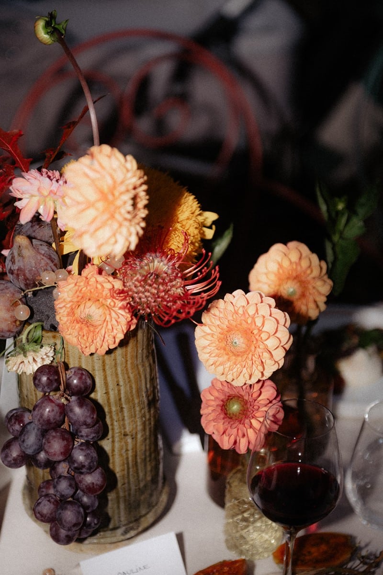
When you look at this photo, can you tell me which of the two, the dark purple fig at (x=29, y=261) or the coral dahlia bloom at (x=104, y=201), is positioned farther away from the camera that took it? Tell me briefly.
Answer: Farther: the dark purple fig
In this image, is the coral dahlia bloom at (x=104, y=201) narrower than 5 centimeters?
Answer: no
Tell me if the red pincushion protea is wider than 4 centimeters.
Answer: yes
Does the dark purple fig at (x=29, y=261) stretch wider than 3 centimeters?
Answer: yes
How much distance lies between the coral dahlia bloom at (x=104, y=201) and the purple grape at (x=48, y=412), point to point? Tell me briefly.
Answer: Best guess: 24 centimeters.
